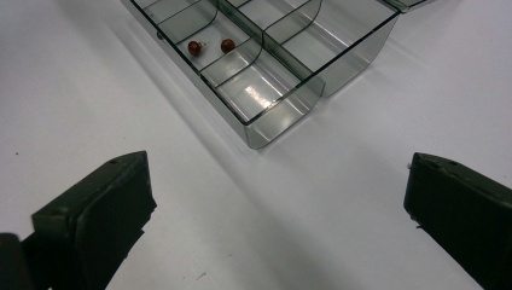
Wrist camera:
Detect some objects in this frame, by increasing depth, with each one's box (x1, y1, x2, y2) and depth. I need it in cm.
- clear plastic organizer tray: [122, 0, 432, 149]; 20.2 cm
- small brown bead: [187, 41, 202, 57]; 20.6 cm
- small brown bead: [221, 39, 235, 53]; 20.7 cm

